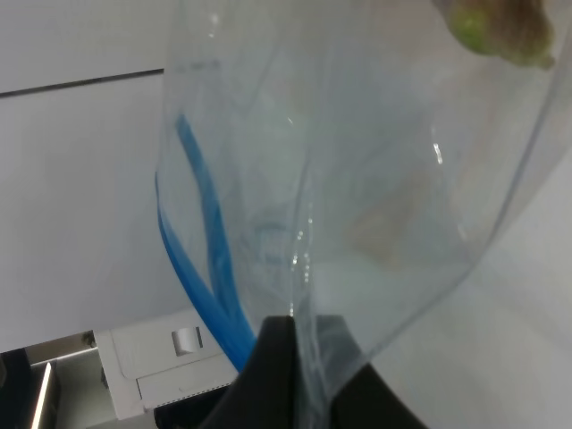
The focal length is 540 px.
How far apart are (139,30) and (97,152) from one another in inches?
4.24

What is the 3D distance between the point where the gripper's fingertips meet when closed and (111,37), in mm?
382

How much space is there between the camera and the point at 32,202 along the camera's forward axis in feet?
1.542

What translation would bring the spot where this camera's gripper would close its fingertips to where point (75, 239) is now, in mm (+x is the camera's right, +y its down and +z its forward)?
(-193, -8, 371)

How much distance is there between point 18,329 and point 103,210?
5.66 inches

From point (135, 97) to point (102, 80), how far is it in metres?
0.028

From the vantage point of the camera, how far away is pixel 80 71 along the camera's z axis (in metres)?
0.437

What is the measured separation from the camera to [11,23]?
0.411m

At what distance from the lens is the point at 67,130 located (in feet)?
1.491

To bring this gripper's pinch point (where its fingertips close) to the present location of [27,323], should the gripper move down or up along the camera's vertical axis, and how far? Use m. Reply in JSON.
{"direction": "down", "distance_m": 0.071}

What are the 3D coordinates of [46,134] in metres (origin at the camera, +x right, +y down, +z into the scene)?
(-0.199, -0.067, 0.453)

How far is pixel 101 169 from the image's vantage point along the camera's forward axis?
0.472 m

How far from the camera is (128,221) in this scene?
494 millimetres

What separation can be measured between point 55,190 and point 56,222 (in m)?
0.029

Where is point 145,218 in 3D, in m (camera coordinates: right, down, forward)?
(-0.130, 0.003, 0.497)

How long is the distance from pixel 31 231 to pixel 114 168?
0.092 meters

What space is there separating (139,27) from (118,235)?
18.3 centimetres

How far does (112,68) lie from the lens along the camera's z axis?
0.441m

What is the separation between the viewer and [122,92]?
452mm

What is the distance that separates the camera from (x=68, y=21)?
420mm

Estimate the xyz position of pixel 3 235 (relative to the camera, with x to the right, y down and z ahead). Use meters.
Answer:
(-0.245, 0.017, 0.474)
